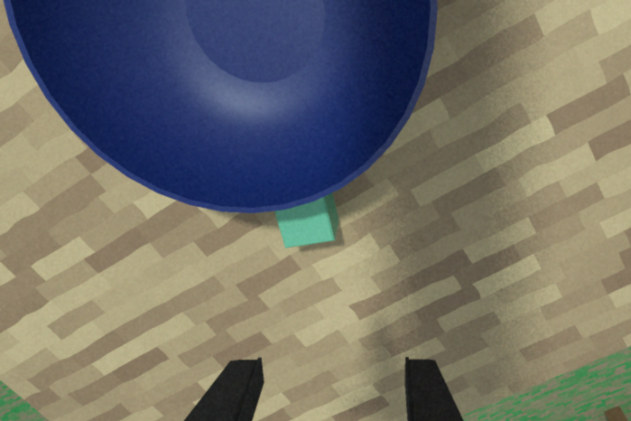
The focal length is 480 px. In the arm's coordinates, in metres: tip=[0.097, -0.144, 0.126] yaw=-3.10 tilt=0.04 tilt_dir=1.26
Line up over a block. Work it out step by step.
Block: at (309, 222)
Spot straight below the gripper: (361, 168)
Offset right in the image ≈ -0.032 m
Offset up in the image ≈ -0.044 m
Image right, in the arm's axes = (cos(yaw), sin(yaw)) = (cos(-3.10), sin(-3.10)) = (-0.999, -0.042)
Image up, in the arm's axes = (-sin(yaw), cos(yaw)) = (0.042, -0.999)
Move = offset right × image right + offset up × image up = -0.032 × (-0.999, -0.042) + (-0.044) × (0.042, -0.999) = (0.030, 0.045) m
New position = tip + move = (0.097, -0.144) + (0.030, 0.045) = (0.127, -0.099) m
Length of the move = √(0.030² + 0.045²) = 0.054 m
Lined up already (within 0.02 m)? 0.054 ≥ 0.02, so no
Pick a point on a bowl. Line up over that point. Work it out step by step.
Bowl: at (231, 89)
Spot straight below the gripper: (361, 168)
Offset right in the image ≈ -0.075 m
Offset up in the image ≈ 0.027 m
Image right, in the arm's axes = (cos(yaw), sin(yaw)) = (cos(-3.10), sin(-3.10)) = (-0.999, -0.042)
Image up, in the arm's axes = (-sin(yaw), cos(yaw)) = (0.042, -0.999)
Move = offset right × image right + offset up × image up = -0.075 × (-0.999, -0.042) + 0.027 × (0.042, -0.999) = (0.076, -0.024) m
New position = tip + move = (0.097, -0.144) + (0.076, -0.024) = (0.173, -0.168) m
Length of the move = √(0.076² + (-0.024)²) = 0.080 m
Lined up already (within 0.02 m)? 0.080 ≥ 0.02, so no
